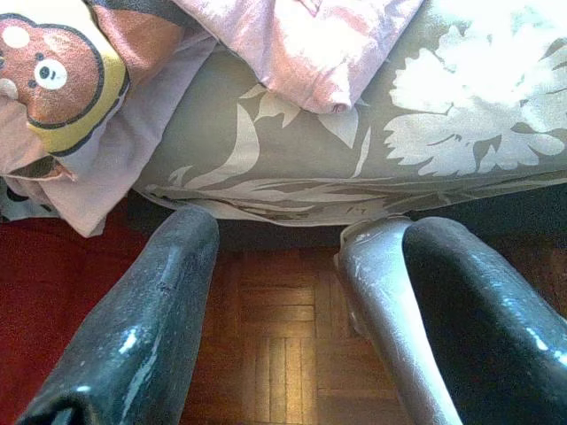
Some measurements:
Between the surface at x=248, y=177 and the surface at x=438, y=246, which is nearer the lens?
Answer:
surface at x=438, y=246
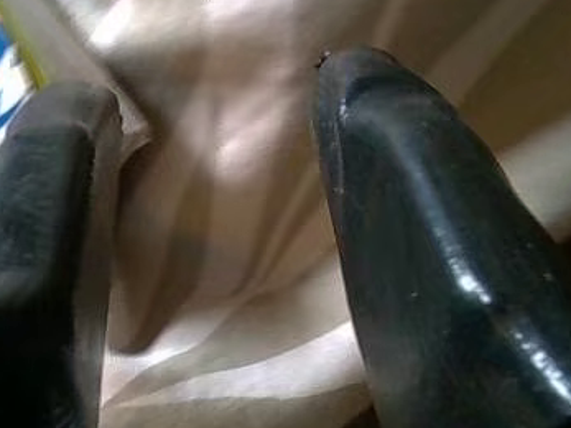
Between the surface at x=157, y=409 and the surface at x=361, y=66, which is nearer the lens?
Answer:
surface at x=361, y=66
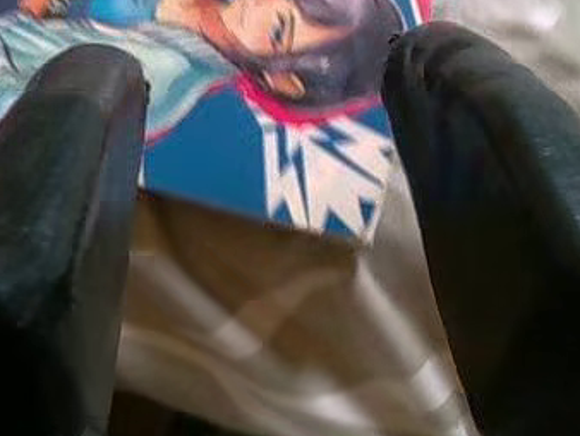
Between the surface at x=285, y=222 and the surface at x=416, y=48, which is nearer the lens?
Answer:
surface at x=416, y=48
